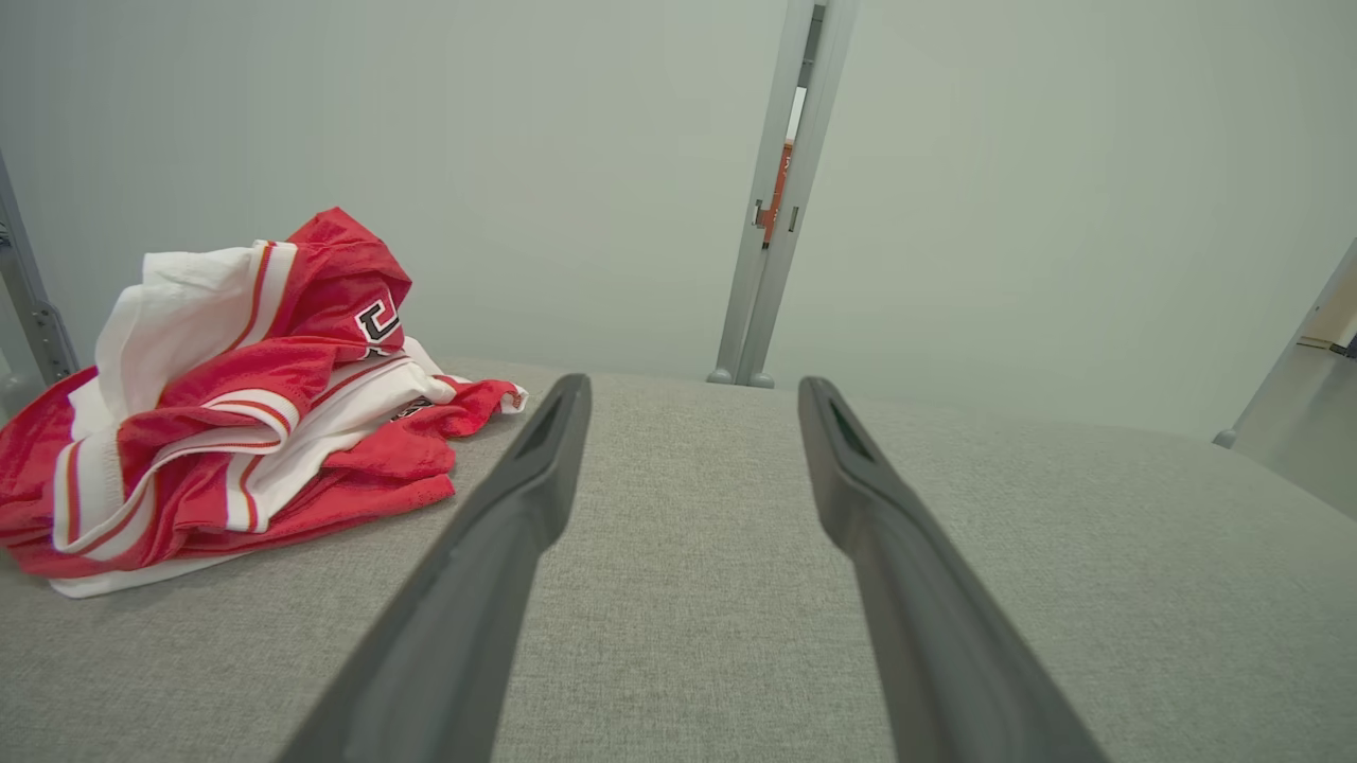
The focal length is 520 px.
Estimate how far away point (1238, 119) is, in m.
0.675
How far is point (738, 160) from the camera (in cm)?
66.9
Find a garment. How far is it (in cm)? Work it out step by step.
Pixel: (218, 448)
Edges: (204, 254), (283, 544)
Size in pixels = √((283 − 204)² + (544 − 254)²) = 301 px
Actual size ≈ 14.9 cm
Depth = focal length × actual size / size in pixels = 520 × 14.9 / 301 = 25.7 cm
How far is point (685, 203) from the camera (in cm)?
68.9
